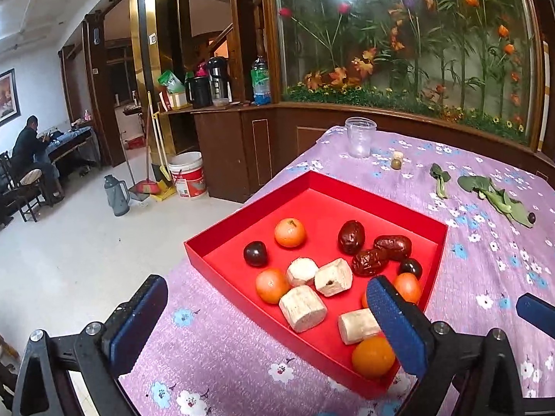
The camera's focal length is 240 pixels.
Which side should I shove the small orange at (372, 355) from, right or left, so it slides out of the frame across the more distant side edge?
right
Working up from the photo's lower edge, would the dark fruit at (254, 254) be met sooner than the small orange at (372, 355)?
no
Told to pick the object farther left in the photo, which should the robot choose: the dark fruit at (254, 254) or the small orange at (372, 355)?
the dark fruit
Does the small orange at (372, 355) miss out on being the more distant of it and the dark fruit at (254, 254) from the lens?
yes
